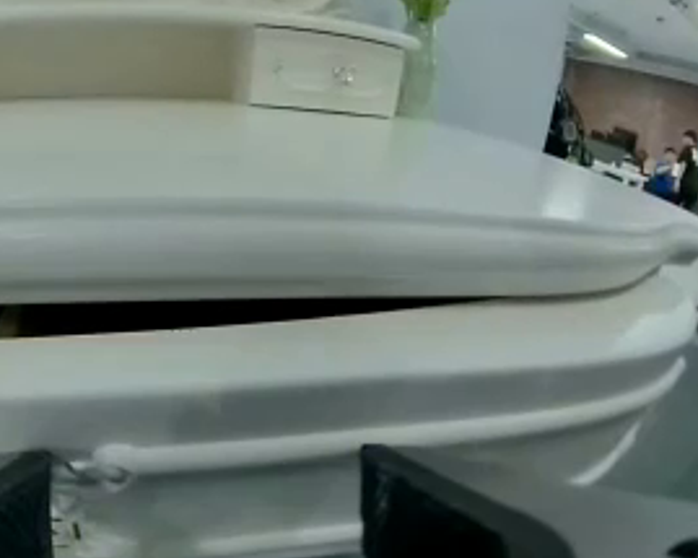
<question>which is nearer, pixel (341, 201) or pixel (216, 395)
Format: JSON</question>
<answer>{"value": "pixel (216, 395)"}</answer>
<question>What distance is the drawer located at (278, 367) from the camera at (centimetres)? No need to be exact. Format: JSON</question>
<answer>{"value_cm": 9}</answer>
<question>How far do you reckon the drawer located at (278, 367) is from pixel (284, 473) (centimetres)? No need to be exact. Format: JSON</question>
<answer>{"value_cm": 3}</answer>
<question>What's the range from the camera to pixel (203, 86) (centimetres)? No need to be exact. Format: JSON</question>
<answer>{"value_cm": 38}</answer>
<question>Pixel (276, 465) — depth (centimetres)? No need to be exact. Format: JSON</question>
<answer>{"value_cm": 10}</answer>
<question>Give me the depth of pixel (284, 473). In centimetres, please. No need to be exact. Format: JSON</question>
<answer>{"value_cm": 10}</answer>
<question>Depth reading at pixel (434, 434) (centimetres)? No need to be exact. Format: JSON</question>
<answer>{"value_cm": 11}</answer>
